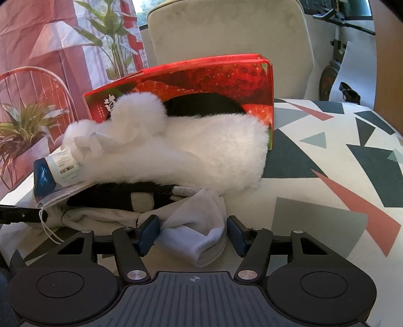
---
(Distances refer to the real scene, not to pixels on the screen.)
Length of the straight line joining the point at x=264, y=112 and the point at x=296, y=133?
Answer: ~10.6 centimeters
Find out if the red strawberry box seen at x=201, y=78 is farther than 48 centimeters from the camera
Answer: nope
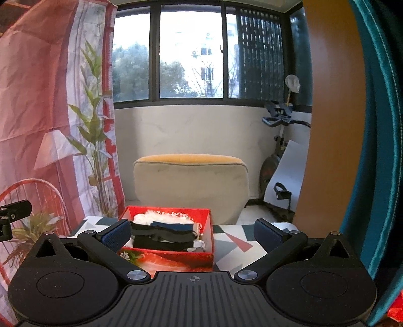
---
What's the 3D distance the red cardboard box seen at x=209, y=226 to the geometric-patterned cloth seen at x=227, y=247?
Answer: ~13.7 centimeters
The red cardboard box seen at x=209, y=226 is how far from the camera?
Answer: ~58.2 centimeters
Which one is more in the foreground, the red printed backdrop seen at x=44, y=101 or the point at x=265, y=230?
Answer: the point at x=265, y=230
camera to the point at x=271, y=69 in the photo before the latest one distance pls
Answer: ~18.2 centimeters
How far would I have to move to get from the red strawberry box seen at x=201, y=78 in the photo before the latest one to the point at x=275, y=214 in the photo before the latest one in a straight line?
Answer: ~17.9 centimeters
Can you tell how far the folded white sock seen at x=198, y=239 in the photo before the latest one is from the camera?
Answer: ~11.9 centimeters
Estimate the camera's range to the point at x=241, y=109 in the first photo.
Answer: ~22.3 centimeters
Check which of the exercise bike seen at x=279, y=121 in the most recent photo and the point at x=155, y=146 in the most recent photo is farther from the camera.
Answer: the point at x=155, y=146 in the most recent photo
